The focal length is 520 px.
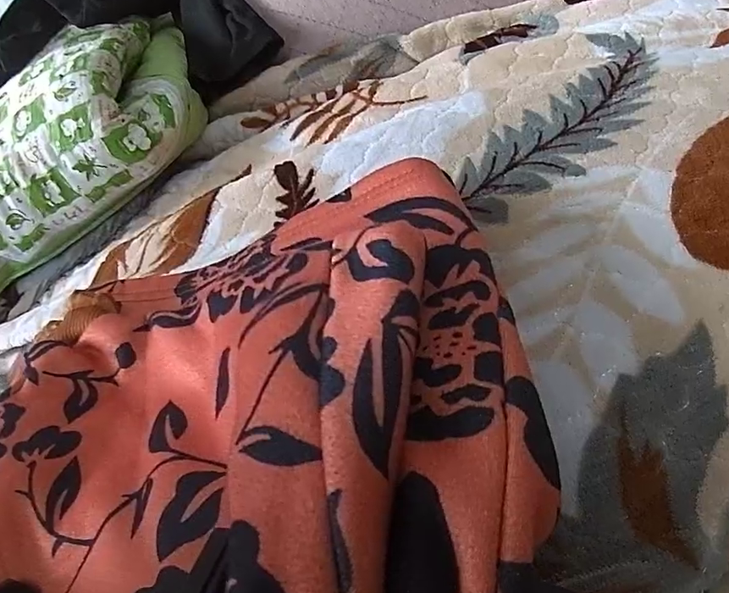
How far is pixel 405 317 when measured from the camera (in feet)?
0.368

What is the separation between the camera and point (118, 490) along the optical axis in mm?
144

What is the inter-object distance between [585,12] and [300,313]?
0.350 m

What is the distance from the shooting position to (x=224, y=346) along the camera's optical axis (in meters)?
0.163

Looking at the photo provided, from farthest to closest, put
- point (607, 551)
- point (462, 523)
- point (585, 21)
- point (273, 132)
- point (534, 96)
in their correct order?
point (273, 132)
point (585, 21)
point (534, 96)
point (607, 551)
point (462, 523)

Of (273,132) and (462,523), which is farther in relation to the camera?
(273,132)

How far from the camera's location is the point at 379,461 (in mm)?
90

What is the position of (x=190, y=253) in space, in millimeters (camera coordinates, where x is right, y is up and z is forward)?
(-116, 32, 336)

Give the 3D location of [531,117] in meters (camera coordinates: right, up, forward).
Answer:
(0.089, 0.101, 0.264)

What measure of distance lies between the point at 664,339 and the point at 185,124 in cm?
39.8

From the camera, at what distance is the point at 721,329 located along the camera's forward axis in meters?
0.141

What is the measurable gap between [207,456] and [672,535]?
0.130 metres

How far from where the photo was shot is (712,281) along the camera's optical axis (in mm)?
155

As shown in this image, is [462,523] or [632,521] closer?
[462,523]

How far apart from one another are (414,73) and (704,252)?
25.7cm

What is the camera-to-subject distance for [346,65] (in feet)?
1.387

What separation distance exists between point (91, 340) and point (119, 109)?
261mm

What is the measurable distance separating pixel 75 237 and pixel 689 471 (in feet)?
1.650

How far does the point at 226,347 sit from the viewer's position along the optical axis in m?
0.163

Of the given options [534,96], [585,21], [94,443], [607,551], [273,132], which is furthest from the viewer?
[273,132]

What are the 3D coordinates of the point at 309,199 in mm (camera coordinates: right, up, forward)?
(-32, 58, 306)

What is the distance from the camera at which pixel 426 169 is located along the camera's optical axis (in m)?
0.197

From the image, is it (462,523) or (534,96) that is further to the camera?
(534,96)
